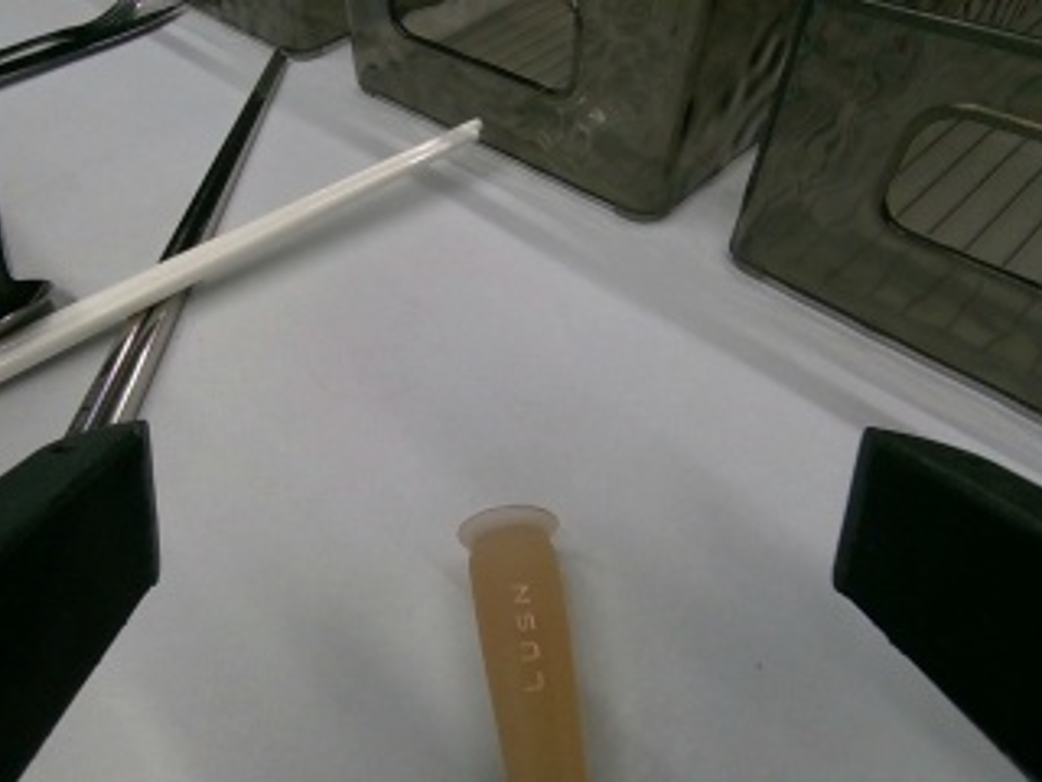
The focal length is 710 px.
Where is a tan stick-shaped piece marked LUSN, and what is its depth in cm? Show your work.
Position in the image: (522, 653)
Endpoints: (483, 652), (570, 640)
Size in pixels = sqrt((570 - 483)^2 + (652 - 640)^2) = 88 px
Real size ≈ 1.6 cm
Depth = focal length * real size / size in pixels = 710 * 1.6 / 88 = 12.9 cm
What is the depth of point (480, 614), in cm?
13.8
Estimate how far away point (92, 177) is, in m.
0.270
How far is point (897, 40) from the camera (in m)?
0.146
